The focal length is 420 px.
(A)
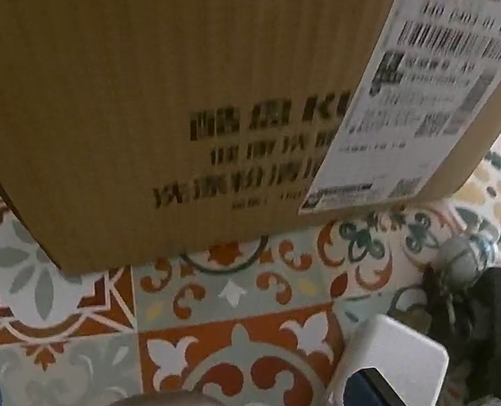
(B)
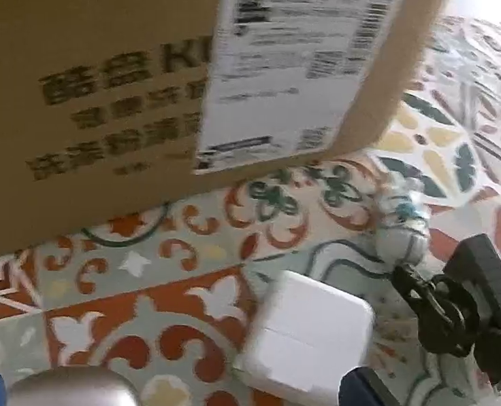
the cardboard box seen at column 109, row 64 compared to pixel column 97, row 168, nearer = the cardboard box seen at column 109, row 64
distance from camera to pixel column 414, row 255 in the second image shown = 0.19 m
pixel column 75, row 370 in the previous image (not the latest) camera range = 0.17 m
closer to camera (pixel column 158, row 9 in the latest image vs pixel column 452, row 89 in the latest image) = pixel column 158, row 9 in the latest image
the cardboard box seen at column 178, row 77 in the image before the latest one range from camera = 0.11 m
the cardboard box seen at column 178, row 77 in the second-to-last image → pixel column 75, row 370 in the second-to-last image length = 0.14 m
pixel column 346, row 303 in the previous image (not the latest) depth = 0.20 m
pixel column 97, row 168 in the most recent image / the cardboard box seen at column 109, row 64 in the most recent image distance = 0.05 m
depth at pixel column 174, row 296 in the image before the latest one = 0.19 m
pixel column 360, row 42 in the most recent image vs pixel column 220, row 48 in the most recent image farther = pixel column 360, row 42 in the most recent image
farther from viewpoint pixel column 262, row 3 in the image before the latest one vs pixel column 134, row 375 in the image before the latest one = pixel column 134, row 375 in the image before the latest one
